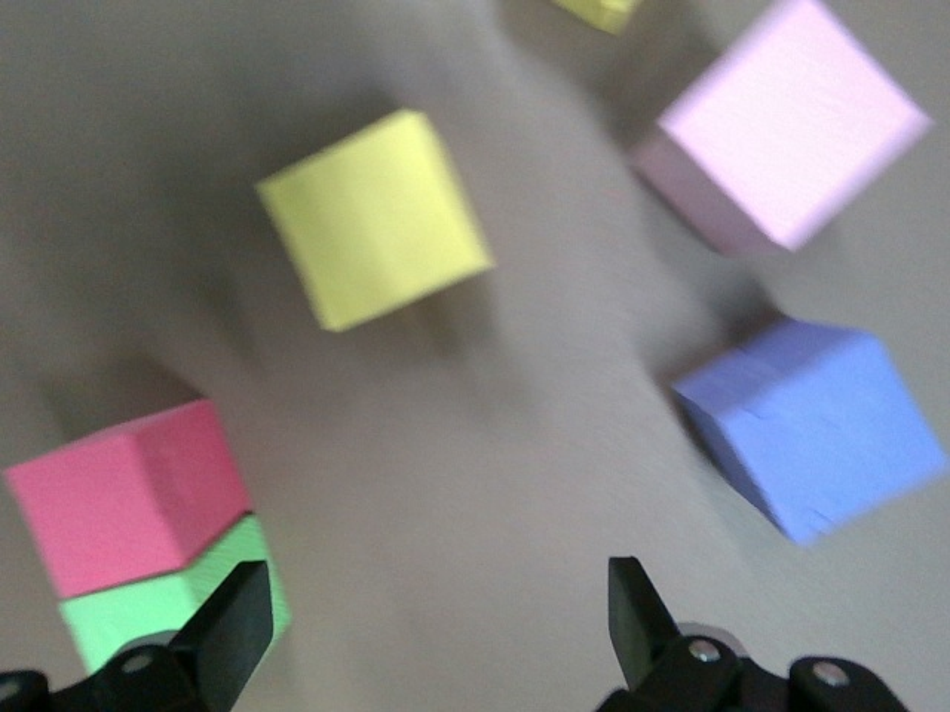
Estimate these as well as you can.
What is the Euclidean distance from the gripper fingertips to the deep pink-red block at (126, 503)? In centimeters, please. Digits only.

15.3

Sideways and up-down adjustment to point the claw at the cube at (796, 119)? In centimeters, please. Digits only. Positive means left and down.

-11.7, -13.6

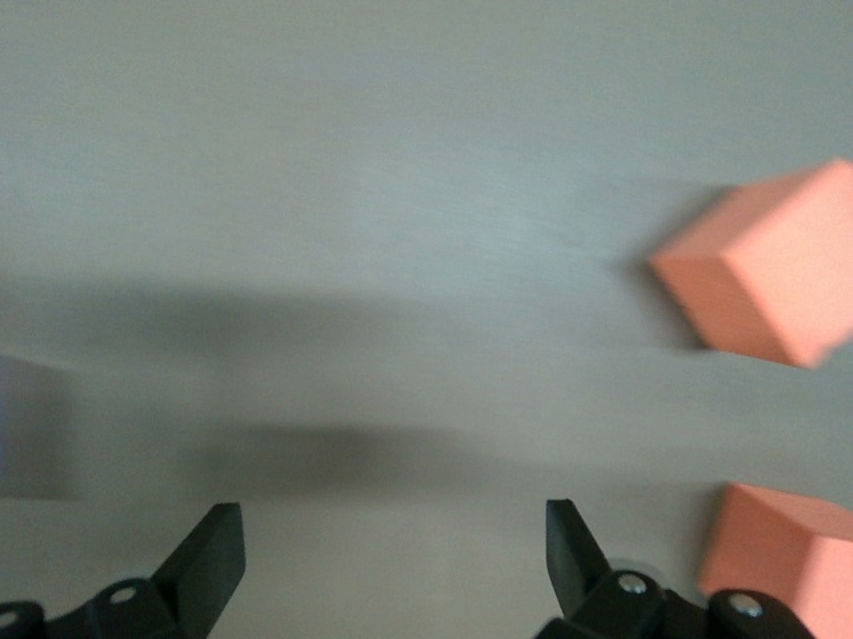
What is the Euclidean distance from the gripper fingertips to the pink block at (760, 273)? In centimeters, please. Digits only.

16.8

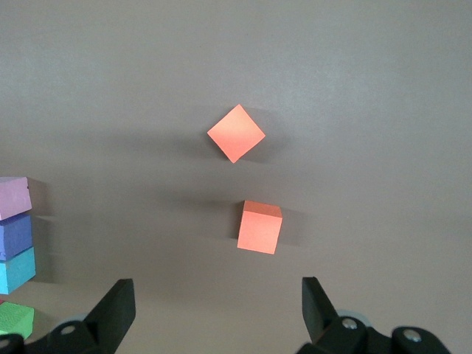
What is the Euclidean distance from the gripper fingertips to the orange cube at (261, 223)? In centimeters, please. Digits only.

27.3

